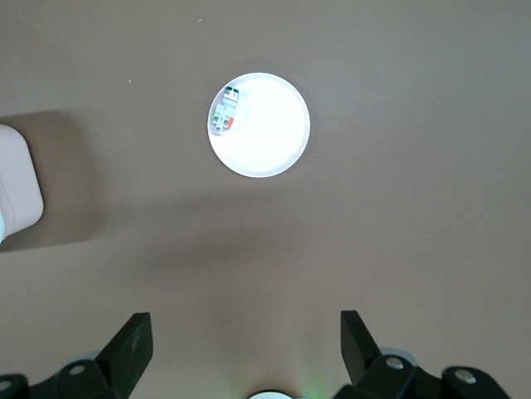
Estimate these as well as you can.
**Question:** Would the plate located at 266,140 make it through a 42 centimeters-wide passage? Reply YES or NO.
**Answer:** YES.

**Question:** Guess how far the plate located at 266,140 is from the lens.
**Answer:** 596 millimeters.

